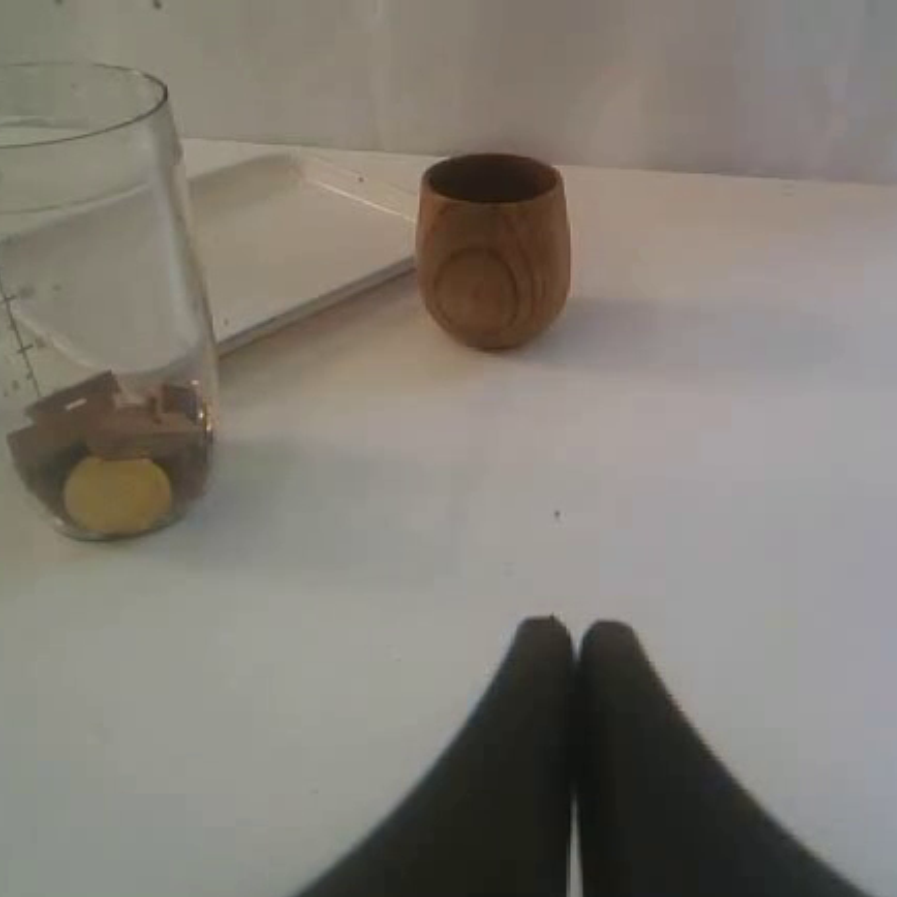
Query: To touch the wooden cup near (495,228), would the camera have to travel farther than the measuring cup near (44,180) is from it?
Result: yes
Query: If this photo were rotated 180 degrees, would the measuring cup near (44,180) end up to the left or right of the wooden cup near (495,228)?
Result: right
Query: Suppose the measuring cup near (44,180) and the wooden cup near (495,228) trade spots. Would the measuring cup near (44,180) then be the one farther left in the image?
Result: no
